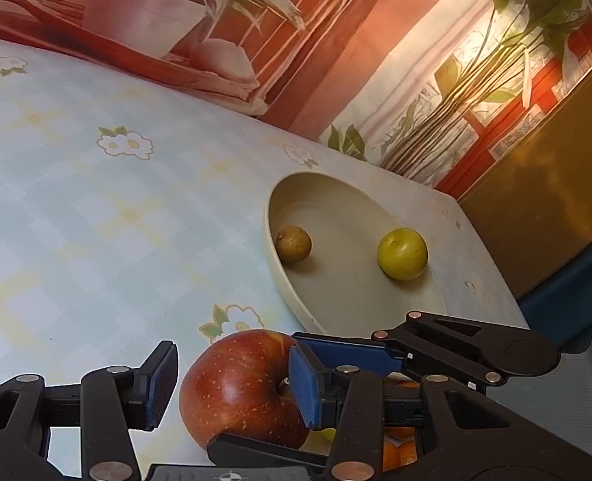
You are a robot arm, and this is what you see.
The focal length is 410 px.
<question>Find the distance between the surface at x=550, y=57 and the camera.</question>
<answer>58.1 cm</answer>
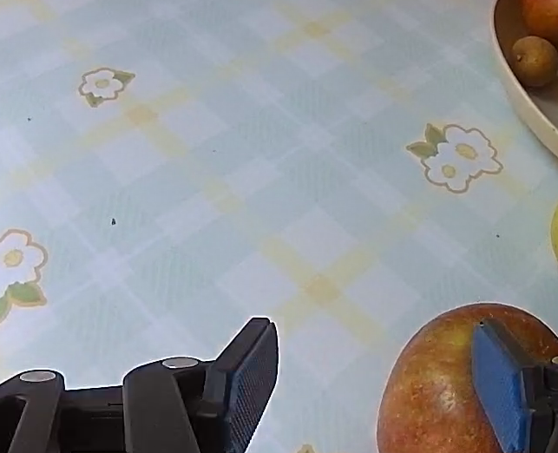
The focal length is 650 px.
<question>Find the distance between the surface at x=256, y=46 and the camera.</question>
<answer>31.0 cm</answer>
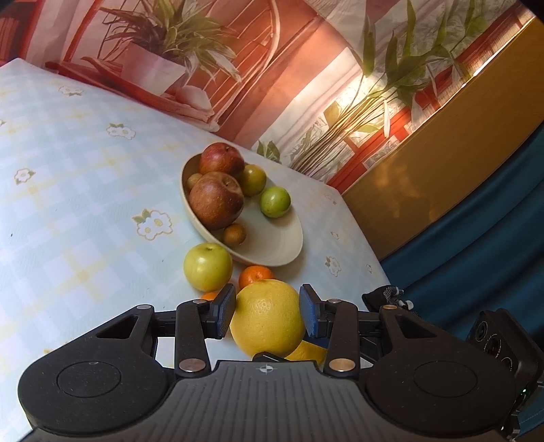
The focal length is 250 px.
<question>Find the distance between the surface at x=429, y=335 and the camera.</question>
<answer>6.7 cm</answer>
